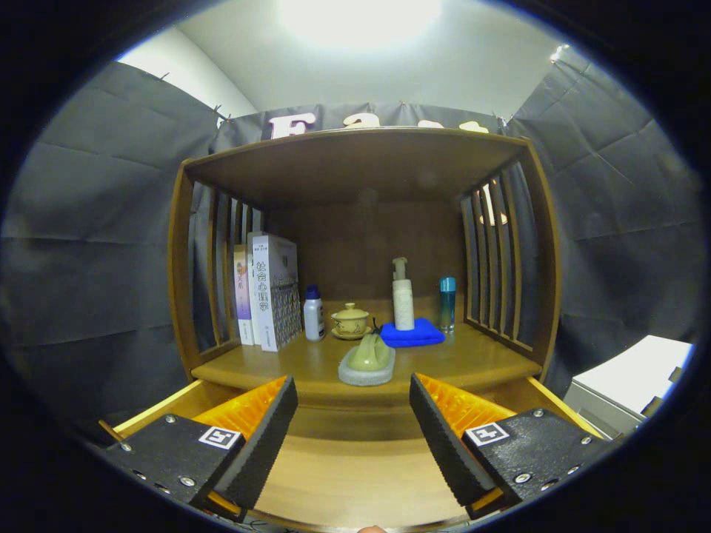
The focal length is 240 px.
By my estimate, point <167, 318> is 68.9 centimeters from the camera.
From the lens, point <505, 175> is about 35.9 centimeters away.
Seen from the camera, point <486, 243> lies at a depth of 45.5 centimeters.
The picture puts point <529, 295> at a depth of 35.5 centimeters.
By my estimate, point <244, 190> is 44.1 centimeters from the camera.
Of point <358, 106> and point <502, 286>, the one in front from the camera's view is point <502, 286>.
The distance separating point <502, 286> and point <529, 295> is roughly 5.8 centimeters.
